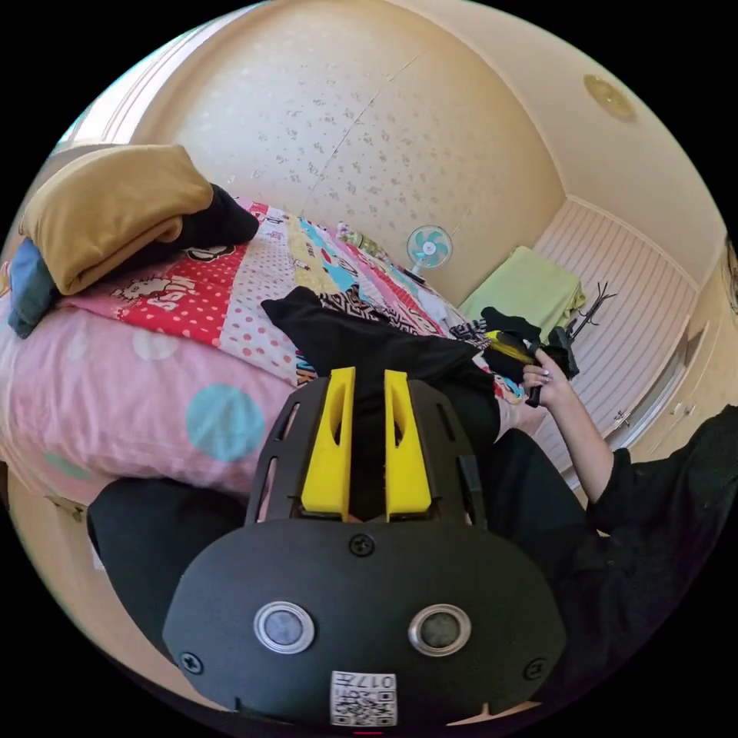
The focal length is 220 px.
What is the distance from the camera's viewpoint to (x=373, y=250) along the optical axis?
1460mm

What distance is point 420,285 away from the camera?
1591 mm

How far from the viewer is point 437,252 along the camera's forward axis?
1568mm

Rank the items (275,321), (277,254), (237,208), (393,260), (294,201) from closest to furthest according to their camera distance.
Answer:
(275,321) → (237,208) → (277,254) → (294,201) → (393,260)

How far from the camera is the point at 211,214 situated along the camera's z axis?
0.942ft

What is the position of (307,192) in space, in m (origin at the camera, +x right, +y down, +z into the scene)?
(-0.467, -1.312, 1.167)

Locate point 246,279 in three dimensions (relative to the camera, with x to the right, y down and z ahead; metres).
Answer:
(-0.214, -0.166, 0.310)

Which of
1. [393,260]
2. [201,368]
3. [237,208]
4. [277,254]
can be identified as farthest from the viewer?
[393,260]

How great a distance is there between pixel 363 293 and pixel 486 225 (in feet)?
6.924

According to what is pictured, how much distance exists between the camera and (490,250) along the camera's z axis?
2.006 meters

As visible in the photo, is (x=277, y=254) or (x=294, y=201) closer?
(x=277, y=254)

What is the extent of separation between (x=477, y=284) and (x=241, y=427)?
9.248ft

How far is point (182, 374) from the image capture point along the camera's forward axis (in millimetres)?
145

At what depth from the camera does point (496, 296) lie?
2158 millimetres

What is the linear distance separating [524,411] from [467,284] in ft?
6.762

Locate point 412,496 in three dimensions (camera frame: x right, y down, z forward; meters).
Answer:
(0.013, 0.039, 0.064)

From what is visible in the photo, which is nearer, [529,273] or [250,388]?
[250,388]

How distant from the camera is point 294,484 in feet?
0.214

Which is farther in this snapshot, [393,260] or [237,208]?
[393,260]

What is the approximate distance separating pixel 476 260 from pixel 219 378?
8.669 feet

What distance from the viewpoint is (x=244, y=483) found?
0.171 meters

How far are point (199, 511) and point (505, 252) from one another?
10.052 ft

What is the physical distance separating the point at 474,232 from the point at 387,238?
3.236ft
